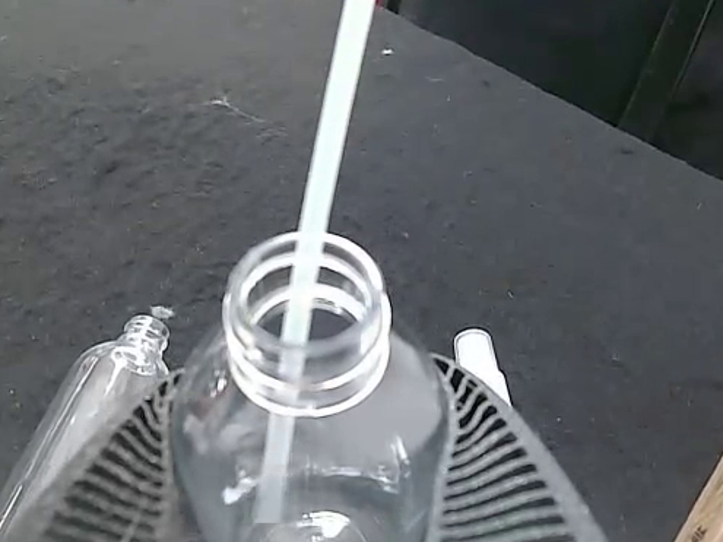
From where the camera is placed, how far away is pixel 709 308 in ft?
1.168

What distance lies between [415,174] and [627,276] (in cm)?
13.3

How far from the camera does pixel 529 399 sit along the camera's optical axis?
1.002ft

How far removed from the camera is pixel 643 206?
16.14 inches

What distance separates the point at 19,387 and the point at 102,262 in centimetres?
8.0

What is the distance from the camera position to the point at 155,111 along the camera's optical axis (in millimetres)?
431

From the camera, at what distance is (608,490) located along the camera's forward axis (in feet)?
0.921

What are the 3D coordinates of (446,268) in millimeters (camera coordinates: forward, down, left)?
(356, -2, -45)

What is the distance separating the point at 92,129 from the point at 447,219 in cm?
23.0

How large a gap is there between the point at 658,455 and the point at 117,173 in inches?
12.52

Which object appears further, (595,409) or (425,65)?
(425,65)

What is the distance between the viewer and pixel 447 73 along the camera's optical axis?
0.496 meters

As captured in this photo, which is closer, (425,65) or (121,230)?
(121,230)

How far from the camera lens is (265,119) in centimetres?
44.0

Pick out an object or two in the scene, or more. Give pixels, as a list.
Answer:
- clear bottle (308, 427)

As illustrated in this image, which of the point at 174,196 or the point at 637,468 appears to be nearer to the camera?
the point at 637,468

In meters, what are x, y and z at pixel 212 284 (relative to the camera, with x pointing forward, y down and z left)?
(0.338, 0.007, 0.077)

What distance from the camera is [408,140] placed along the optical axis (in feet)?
1.417
